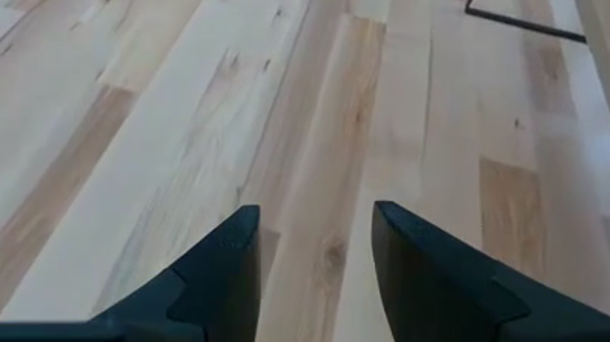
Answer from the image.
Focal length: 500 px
From the viewpoint of this shot, is the point at 80,241 under 0.58 m away? Return JSON.

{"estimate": true}

From the camera, how far is the point at 457,226 (m)? Return JSON.

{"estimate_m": 0.354}

Now find how far the point at 309,172 is from the point at 457,226. Measure in m. Return JSON.

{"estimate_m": 0.108}

Which is closest to the camera between the point at 372,200 and the point at 443,249? Return JSON.

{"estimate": "point at 443,249"}

How far back from the lens is the point at 198,238 (m)? Return JSON.

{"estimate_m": 0.310}

how far between the point at 395,63 and the point at 80,241
Measure in m. Return JSON.

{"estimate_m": 0.304}

Checking: how far is the point at 198,238 from the point at 372,200 (m)? Return JSON.

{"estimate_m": 0.123}

I'd like the distance from the camera to the point at 395,63. Measure in m. Return JSON.

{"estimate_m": 0.454}

